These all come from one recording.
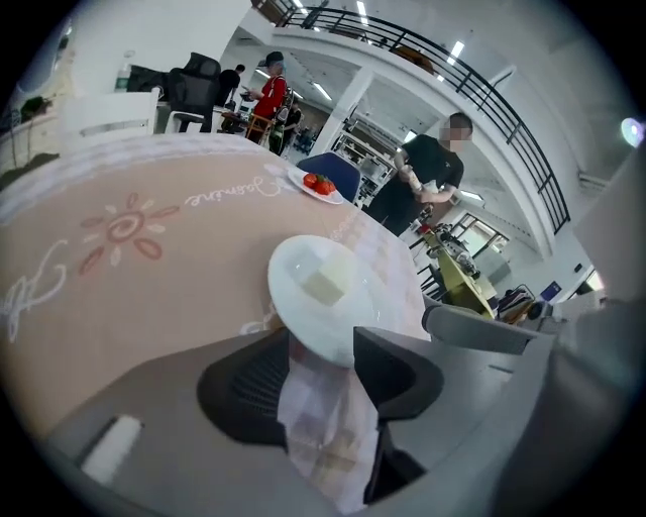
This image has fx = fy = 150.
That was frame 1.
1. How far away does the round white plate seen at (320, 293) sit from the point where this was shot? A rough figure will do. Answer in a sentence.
The camera is separated from the round white plate seen at (320, 293) by 5 inches.
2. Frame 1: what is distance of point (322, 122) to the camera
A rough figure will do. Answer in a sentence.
The distance between the lens and point (322, 122) is 150 inches.
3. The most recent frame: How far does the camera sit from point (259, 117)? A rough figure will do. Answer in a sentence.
The distance between the camera and point (259, 117) comes out to 42 inches.
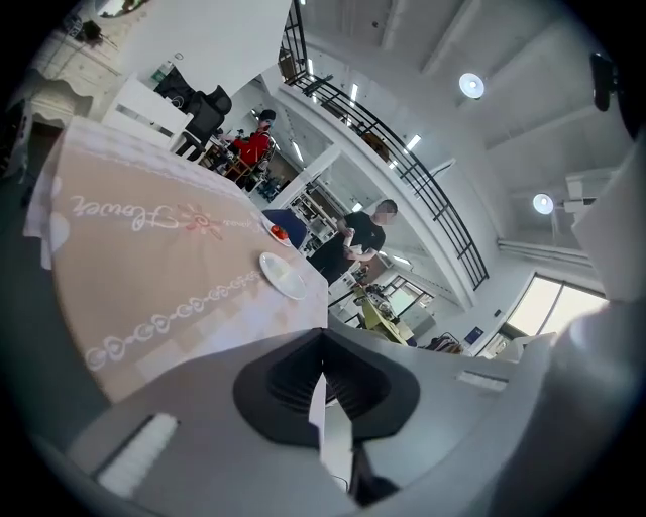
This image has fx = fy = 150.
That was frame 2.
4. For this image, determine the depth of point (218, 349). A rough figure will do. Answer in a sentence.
From where the picture was taken, point (218, 349) is about 5 inches away.
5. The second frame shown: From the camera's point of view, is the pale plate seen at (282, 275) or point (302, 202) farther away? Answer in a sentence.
Depth comparison of point (302, 202) and the pale plate seen at (282, 275): the farther is point (302, 202).
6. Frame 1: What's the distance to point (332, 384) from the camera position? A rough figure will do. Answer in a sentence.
The distance from the camera to point (332, 384) is 4 inches.
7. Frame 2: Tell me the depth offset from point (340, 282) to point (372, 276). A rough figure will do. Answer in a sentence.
Depth-wise, point (372, 276) exceeds point (340, 282) by 64 inches.
